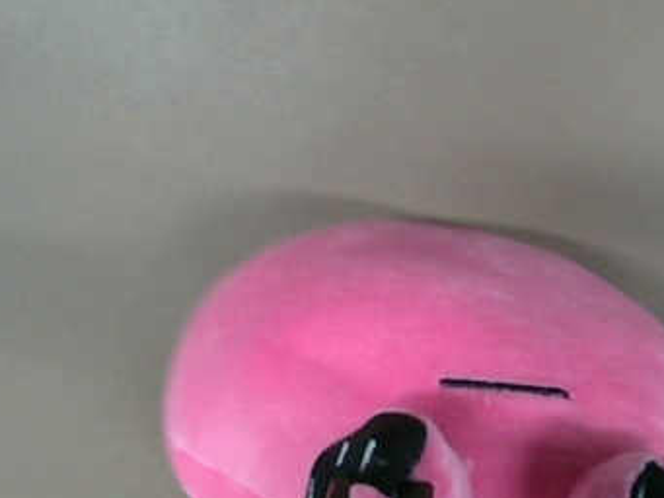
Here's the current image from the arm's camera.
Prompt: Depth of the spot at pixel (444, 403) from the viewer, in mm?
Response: It's about 192mm away.

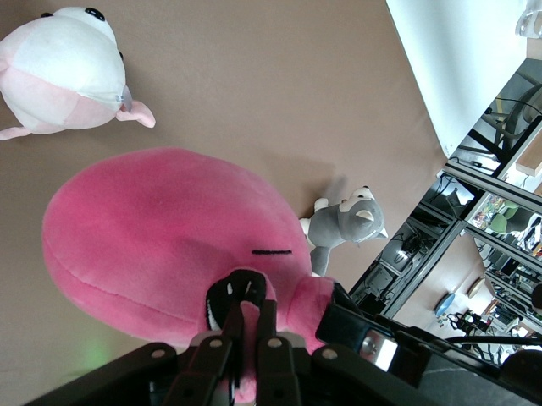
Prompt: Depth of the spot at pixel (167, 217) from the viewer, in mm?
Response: It's about 202mm away.

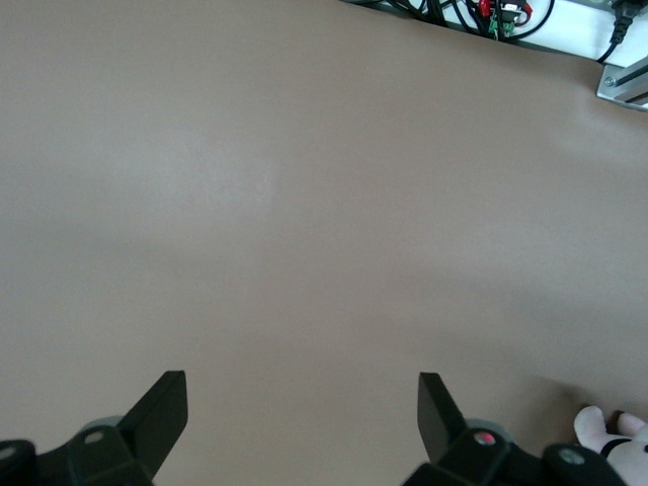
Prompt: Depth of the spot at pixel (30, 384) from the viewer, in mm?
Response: It's about 555mm away.

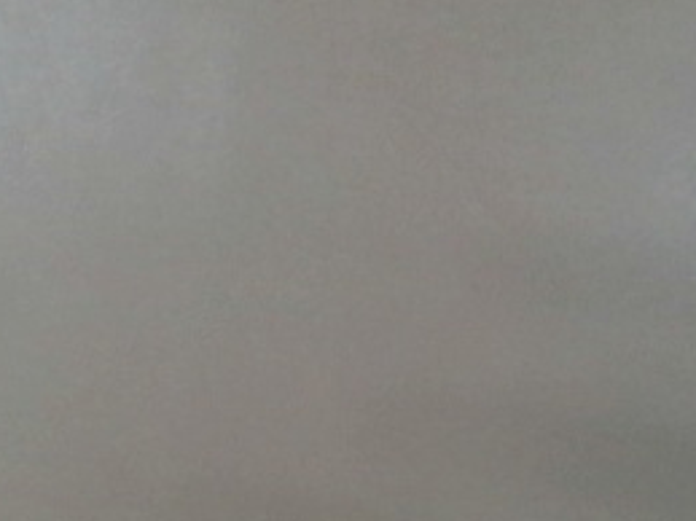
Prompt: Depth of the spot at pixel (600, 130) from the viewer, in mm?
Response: It's about 525mm away.

